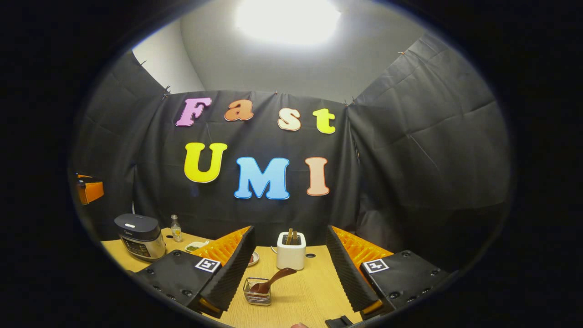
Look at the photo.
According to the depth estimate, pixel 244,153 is ninety-seven centimetres from the camera.
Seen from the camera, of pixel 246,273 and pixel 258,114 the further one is pixel 258,114.
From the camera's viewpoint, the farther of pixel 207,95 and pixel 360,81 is pixel 360,81.
